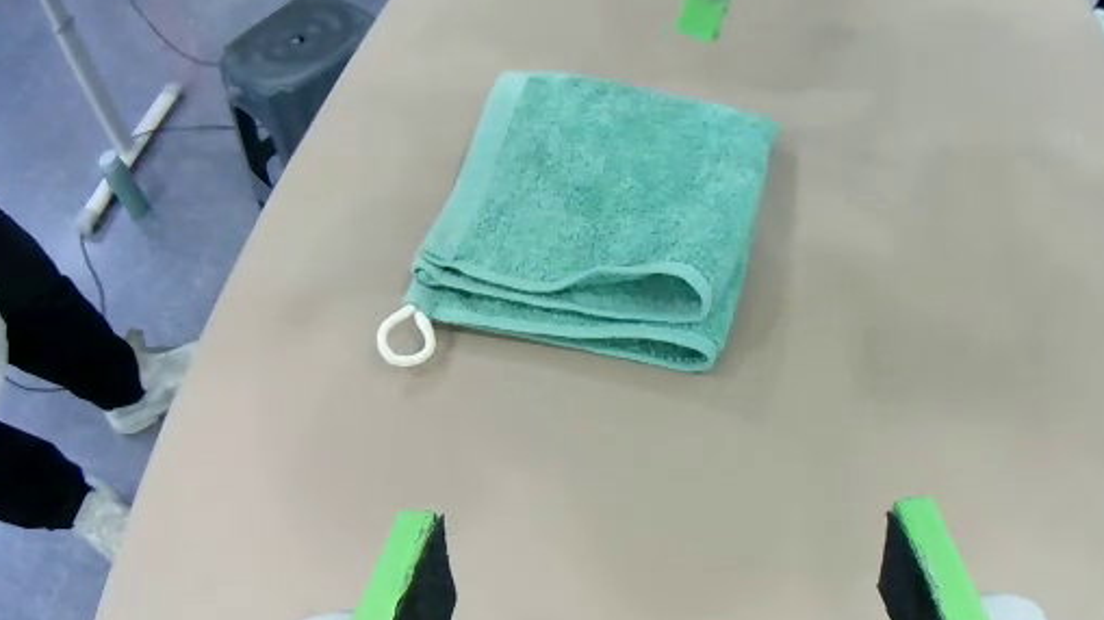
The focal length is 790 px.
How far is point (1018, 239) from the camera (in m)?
0.440
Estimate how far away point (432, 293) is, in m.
0.395
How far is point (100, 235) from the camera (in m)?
1.515
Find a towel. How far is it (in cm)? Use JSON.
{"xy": [593, 230], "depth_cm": 42.0}
